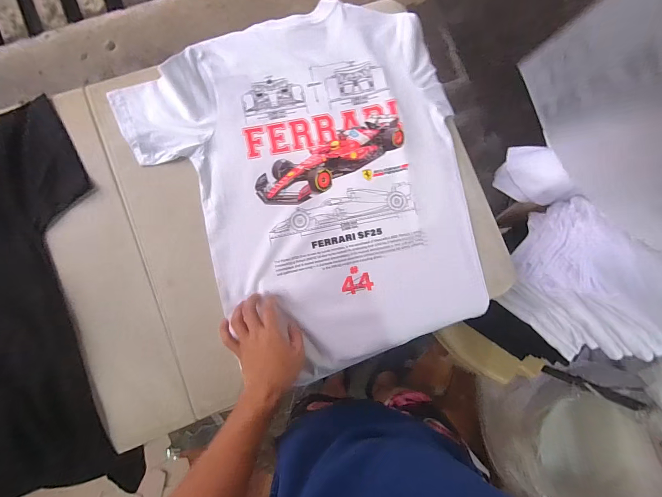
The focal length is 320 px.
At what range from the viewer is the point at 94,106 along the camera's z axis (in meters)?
0.56

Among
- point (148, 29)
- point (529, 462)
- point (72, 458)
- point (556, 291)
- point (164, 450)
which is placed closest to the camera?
point (72, 458)

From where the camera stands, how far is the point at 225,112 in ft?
1.87

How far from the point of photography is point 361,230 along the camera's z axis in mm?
581

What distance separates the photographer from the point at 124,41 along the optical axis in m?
1.39

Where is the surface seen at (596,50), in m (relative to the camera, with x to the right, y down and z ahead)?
(0.410, -0.306, 0.494)

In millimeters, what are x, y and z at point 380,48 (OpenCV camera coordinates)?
(93, -374, 596)

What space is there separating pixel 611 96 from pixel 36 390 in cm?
99.4

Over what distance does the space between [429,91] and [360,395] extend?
1.09 meters

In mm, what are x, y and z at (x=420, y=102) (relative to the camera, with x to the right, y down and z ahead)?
(168, -273, 598)

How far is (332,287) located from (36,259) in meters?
0.49

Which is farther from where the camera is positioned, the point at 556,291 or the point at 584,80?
the point at 556,291

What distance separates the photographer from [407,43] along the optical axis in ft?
1.98

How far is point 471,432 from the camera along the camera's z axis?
53.92 inches

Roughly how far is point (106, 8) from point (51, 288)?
1.51 metres

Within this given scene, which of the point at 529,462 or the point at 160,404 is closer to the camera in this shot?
the point at 160,404

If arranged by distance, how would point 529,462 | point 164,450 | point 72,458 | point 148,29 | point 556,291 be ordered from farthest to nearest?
point 148,29, point 164,450, point 529,462, point 556,291, point 72,458

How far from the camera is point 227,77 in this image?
57.4 centimetres

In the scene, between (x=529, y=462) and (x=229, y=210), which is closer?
(x=229, y=210)

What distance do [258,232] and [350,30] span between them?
1.348 ft

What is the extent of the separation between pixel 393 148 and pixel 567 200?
18.48 inches

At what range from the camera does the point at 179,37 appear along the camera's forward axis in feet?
4.82

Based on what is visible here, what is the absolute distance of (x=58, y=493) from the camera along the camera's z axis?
118.5cm
